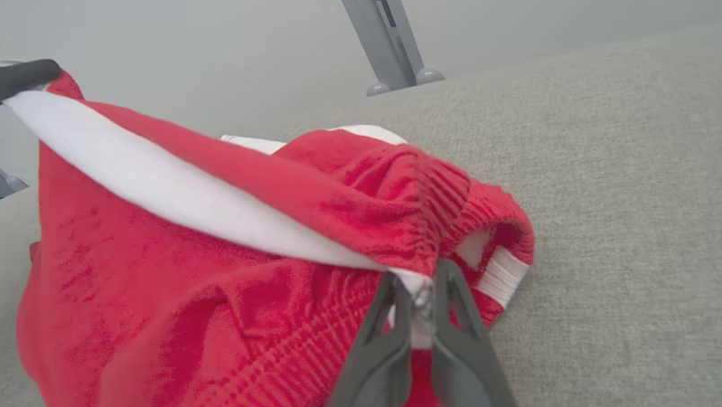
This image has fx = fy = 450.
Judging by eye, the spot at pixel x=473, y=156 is 9.0 inches from the camera.
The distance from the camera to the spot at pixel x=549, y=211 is 7.0 inches.
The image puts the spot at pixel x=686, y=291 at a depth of 5.1 inches.
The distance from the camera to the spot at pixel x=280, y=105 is 28.6 inches.
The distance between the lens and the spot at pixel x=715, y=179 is 6.2 inches.
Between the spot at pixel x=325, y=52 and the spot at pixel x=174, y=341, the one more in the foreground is the spot at pixel x=174, y=341.
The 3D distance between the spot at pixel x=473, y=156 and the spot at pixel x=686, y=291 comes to 4.8 inches.
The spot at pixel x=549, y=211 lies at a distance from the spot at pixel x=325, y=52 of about 20.5 inches.
